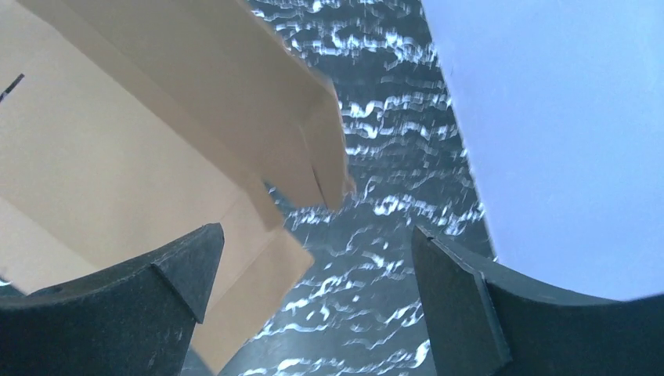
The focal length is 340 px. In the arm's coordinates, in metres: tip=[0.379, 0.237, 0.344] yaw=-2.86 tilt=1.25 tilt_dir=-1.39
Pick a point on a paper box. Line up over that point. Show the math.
Paper box: pixel (164, 110)
Spot straight below the gripper: (252, 289)
Gap right in the picture ≈ -0.124 m
Gap up in the picture ≈ 0.200 m
Picture right, in the arm's axes = (cos(yaw), sin(yaw)) = (cos(-2.86), sin(-2.86)) = (-0.961, -0.278)
Picture up, in the arm's axes = (-sin(yaw), cos(yaw)) = (0.278, -0.961)
Move = gap right * picture right + gap up * picture up = -0.124 * (-0.961, -0.278) + 0.200 * (0.278, -0.961) = (0.175, -0.158) m
Goal = tip + move = (0.379, 0.237) + (0.175, -0.158) = (0.554, 0.079) m
Length of the move = sqrt(0.175^2 + (-0.158)^2) = 0.236 m
Lined up to begin with (within 0.02 m)? 0.236 >= 0.02, so no
